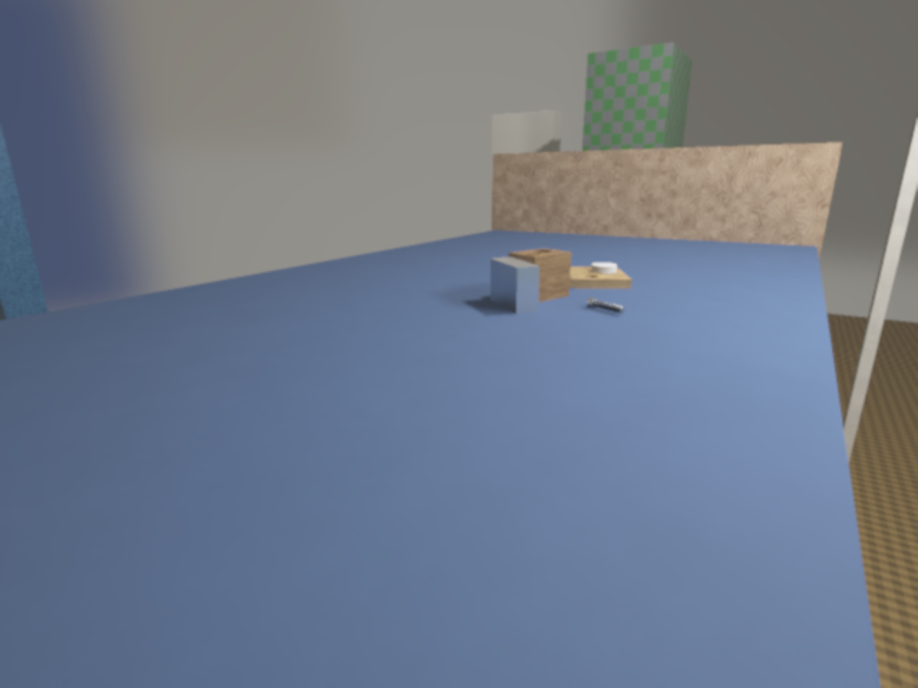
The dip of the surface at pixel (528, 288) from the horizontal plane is 90 deg.
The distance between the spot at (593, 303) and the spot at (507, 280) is 5.1in.
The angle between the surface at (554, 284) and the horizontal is 90 deg.
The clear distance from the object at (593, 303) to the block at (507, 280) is 3.0in.
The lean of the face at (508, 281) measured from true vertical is 0 deg.
